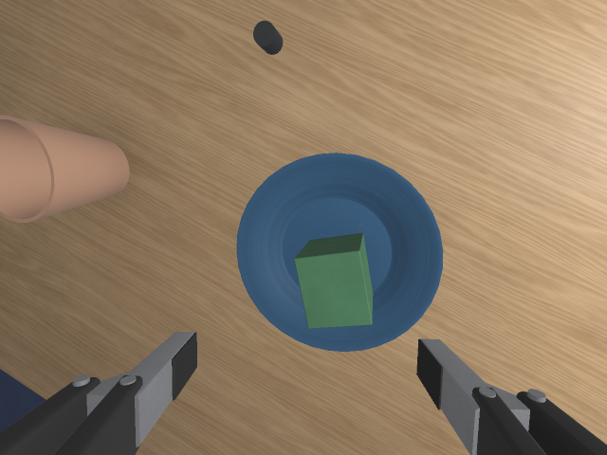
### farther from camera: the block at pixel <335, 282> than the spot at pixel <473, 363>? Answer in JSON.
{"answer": false}

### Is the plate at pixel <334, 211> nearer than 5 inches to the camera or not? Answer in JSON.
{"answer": false}

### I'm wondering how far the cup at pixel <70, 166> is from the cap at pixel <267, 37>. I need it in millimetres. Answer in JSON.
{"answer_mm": 188}

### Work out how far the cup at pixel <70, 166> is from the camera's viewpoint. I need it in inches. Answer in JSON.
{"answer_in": 9.9}

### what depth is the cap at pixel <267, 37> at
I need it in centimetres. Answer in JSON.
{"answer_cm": 24.5}

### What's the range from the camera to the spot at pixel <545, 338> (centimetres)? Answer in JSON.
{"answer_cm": 26.6}

